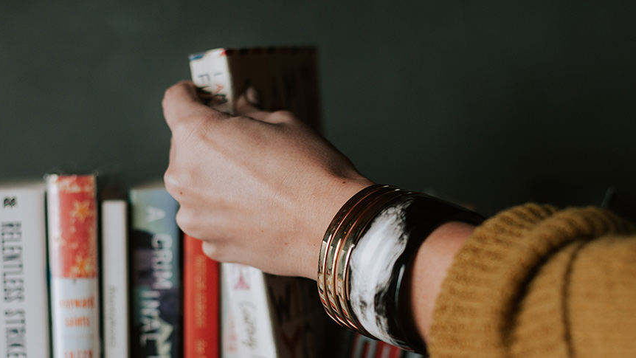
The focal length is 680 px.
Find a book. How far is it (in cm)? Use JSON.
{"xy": [263, 75], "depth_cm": 45.5}
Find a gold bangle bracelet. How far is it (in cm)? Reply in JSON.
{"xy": [347, 251], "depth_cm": 31.4}
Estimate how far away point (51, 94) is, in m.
0.610
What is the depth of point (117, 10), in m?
0.604
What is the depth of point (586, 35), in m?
0.641
